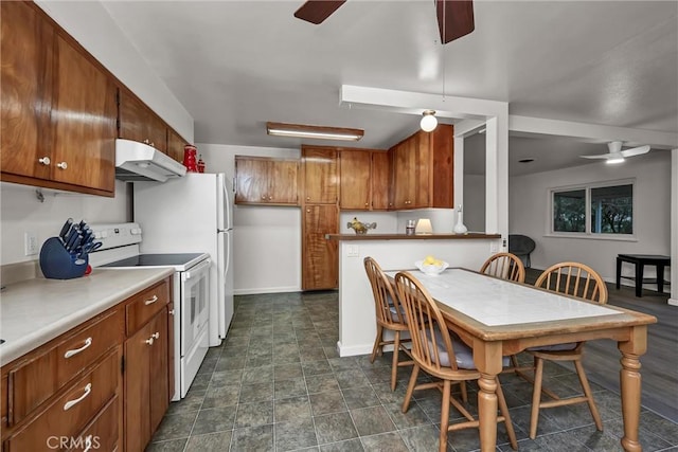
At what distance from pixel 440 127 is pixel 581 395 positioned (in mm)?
2885

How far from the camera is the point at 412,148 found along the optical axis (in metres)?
4.02

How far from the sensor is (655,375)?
2299 millimetres

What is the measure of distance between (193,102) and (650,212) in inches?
290

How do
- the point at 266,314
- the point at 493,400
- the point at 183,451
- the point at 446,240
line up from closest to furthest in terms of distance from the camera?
the point at 493,400, the point at 183,451, the point at 446,240, the point at 266,314

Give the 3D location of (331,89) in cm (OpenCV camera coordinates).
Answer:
(-8, -129, 279)

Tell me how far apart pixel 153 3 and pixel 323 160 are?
3093mm

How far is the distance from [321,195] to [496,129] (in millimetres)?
2557

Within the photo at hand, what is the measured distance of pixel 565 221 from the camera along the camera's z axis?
6656 millimetres

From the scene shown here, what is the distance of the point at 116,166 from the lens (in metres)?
1.89

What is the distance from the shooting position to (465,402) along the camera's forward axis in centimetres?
193

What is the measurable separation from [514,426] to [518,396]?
1.09ft

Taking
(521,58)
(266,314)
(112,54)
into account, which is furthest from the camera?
(266,314)

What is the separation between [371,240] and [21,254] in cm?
224

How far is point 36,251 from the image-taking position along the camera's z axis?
1.58 metres

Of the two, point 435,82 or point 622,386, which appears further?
point 435,82

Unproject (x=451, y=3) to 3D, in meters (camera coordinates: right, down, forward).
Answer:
(0.52, -1.02, 1.35)

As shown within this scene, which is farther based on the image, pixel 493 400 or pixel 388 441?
pixel 388 441

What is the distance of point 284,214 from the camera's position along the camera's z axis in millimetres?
4910

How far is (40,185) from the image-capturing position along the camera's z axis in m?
1.26

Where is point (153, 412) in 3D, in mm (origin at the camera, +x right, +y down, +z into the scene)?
(-1001, 1003, 1585)

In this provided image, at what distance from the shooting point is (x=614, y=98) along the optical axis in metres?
3.00

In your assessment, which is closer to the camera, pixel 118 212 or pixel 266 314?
pixel 118 212
